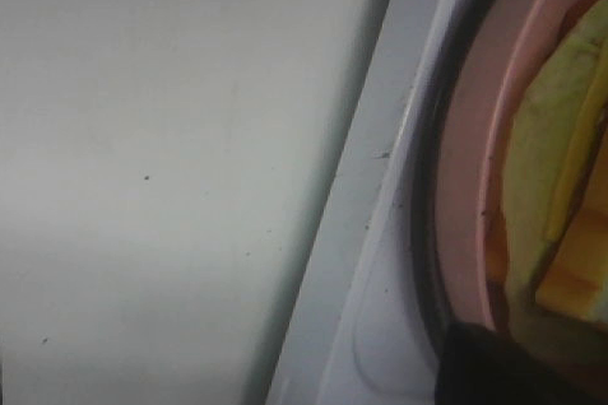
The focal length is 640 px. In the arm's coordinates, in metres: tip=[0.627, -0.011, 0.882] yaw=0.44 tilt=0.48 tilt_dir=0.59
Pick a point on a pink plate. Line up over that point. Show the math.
Pink plate: pixel (502, 71)
Where the gripper would land: (52, 200)
Offset right in the picture ~ 0.134 m
Offset up in the picture ~ 0.047 m
Picture right, in the arm's axes = (cos(yaw), sin(yaw)) = (cos(0.44), sin(0.44)) = (0.905, 0.426)
Picture up, in the arm's axes = (-sin(yaw), cos(yaw)) = (-0.426, 0.905)
Move = offset right * picture right + offset up * picture up = 0.134 * (0.905, 0.426) + 0.047 * (-0.426, 0.905) = (0.101, 0.100) m
Goal = tip + move = (0.627, -0.011) + (0.101, 0.100) = (0.728, 0.089) m
Length of the move = sqrt(0.101**2 + 0.100**2) = 0.142 m
Lined up to begin with (within 0.02 m)? 0.142 >= 0.02, so no
